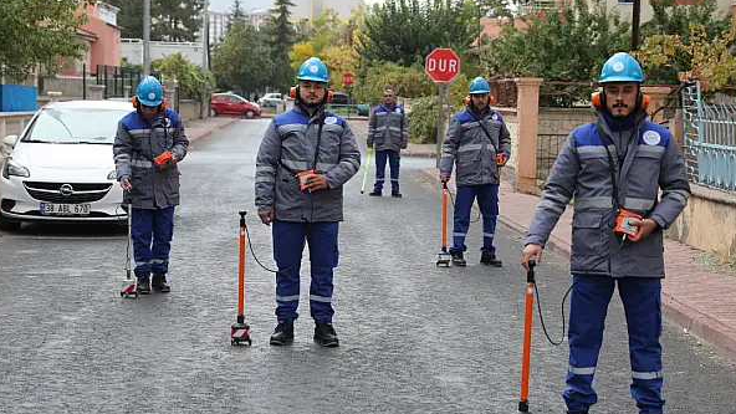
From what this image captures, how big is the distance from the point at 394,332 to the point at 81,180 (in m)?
6.98

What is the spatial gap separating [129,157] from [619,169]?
595 centimetres

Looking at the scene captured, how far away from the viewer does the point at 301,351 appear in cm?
869

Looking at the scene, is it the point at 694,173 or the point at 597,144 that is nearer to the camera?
the point at 597,144

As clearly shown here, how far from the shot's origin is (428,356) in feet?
28.2

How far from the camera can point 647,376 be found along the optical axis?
645cm

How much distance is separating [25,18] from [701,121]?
39.2 ft

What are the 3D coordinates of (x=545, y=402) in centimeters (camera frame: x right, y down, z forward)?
(104, 114, 733)

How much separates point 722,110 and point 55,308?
8.05m

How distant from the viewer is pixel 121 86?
1920 inches

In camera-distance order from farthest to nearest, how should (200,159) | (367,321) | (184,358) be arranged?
(200,159) → (367,321) → (184,358)

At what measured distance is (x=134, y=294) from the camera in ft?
36.1

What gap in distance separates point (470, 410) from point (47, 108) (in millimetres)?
12077

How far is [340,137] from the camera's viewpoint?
29.4ft

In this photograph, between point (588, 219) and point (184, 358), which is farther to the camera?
point (184, 358)

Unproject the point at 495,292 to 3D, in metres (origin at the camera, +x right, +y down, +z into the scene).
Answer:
(1.20, 0.81, 11.82)

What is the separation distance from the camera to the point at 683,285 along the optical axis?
38.7 feet

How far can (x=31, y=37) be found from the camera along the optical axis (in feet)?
72.5

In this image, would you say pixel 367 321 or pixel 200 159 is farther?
pixel 200 159

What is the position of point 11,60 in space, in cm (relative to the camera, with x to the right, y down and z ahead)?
(-675, -278, 2362)

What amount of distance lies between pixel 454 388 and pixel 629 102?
2.17 meters

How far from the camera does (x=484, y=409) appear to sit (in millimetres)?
7081

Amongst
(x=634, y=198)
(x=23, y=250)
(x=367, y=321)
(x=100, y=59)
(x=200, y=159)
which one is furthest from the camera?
(x=100, y=59)
